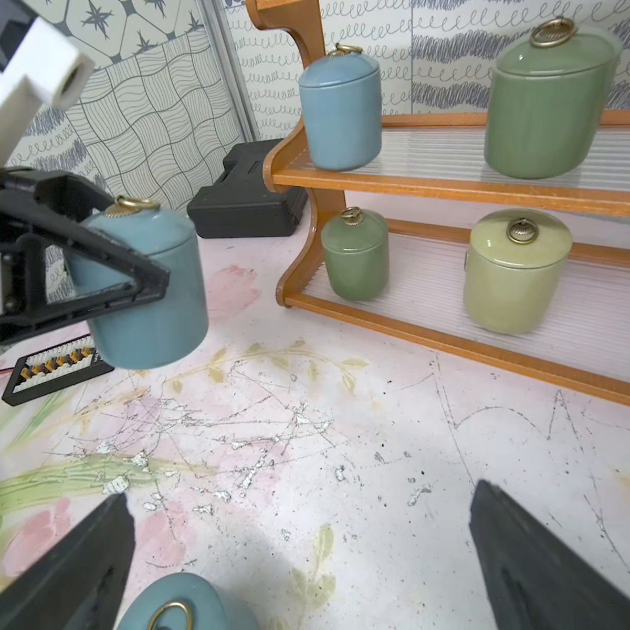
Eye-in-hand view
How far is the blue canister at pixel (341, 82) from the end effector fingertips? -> About 308 mm straight-line.
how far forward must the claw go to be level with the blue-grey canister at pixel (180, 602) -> About 47 mm, forward only.
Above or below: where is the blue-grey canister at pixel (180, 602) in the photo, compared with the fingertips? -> The blue-grey canister at pixel (180, 602) appears below the fingertips in the photo.
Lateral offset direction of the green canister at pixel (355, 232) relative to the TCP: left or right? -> From what I can see, right.
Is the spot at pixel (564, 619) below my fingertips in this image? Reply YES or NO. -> YES.
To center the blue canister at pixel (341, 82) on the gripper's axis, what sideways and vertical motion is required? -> Shift 33 mm right and 114 mm up.
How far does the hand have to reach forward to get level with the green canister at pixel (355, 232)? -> Around 310 mm to go.
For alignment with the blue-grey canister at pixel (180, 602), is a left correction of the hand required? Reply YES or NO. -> YES.
